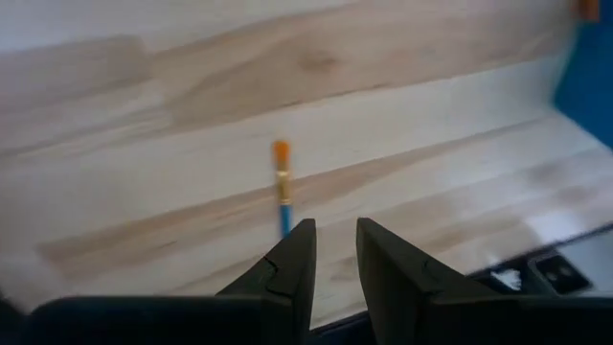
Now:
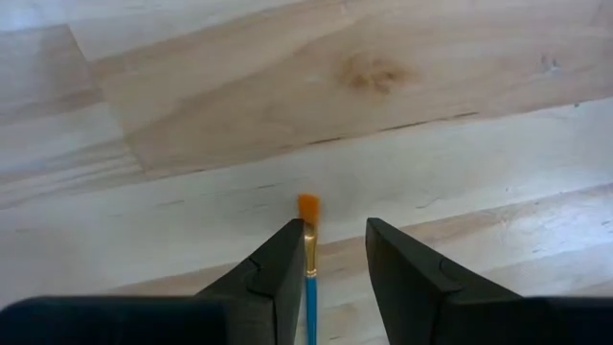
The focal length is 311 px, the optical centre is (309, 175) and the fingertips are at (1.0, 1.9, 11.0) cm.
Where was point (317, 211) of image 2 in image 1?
[288, 155]
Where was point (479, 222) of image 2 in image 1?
[398, 163]
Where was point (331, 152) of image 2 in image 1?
[297, 112]
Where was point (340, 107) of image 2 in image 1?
[300, 82]
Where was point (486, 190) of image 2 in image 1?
[398, 139]
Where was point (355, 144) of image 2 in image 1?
[312, 106]
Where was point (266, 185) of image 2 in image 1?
[254, 135]
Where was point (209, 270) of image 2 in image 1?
[217, 202]
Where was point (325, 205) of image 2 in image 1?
[293, 149]
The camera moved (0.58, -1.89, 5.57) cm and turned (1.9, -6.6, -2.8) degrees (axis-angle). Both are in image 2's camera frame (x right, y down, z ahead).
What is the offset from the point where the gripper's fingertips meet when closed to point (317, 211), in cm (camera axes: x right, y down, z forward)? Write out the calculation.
In image 1: (288, 155)
Lens distortion: small
With the camera's turn undone = (288, 155) rotated by (-1.9, 6.6, 2.8) degrees = (325, 165)
Parallax in y = 165 - 211 = -46 px
Pixels from centre = 165 - 175 = -10 px
Depth = (focal length * move down - pixels from centre * move ahead) / parallax = (311 * (-1.89) - (-10) * 5.57) / (-46) = (-587.79 - (-55.7)) / (-46) = -532.09 / (-46) = 11.6 cm
Right of the camera = (x - centre x) * depth / focal length = (317 - 309) * 11.6 / 311 = 0.3 cm
Down from the camera = (y - centre y) * depth / focal length = (211 - 175) * 11.6 / 311 = 1.3 cm
Offset = (right, down, depth) - fingertips = (0.3, 1.3, 11.6) - (1.0, 1.9, 11.0) = (-0.7, -0.6, 0.6) cm
Would the fingertips close on that exact spot? maybe
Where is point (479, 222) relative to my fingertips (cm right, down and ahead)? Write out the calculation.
In image 1: (398, 163)
Lens distortion: small
With the camera's turn undone = (398, 163) rotated by (-1.9, 6.6, 2.8) degrees = (438, 178)
Parallax in y = 178 - 222 = -44 px
Pixels from centre = 178 - 175 = 3 px
Depth = (focal length * move down - pixels from centre * move ahead) / parallax = (311 * (-1.89) - 3 * 5.57) / (-44) = (-587.79 - 16.71) / (-44) = -604.5 / (-44) = 13.7 cm
Right of the camera = (x - centre x) * depth / focal length = (479 - 309) * 13.7 / 311 = 7.5 cm
Down from the camera = (y - centre y) * depth / focal length = (222 - 175) * 13.7 / 311 = 2.1 cm
Offset = (right, down, depth) - fingertips = (7.5, 2.1, 13.7) - (1.0, 1.9, 11.0) = (6.5, 0.2, 2.7) cm
Would the fingertips close on that exact spot? no
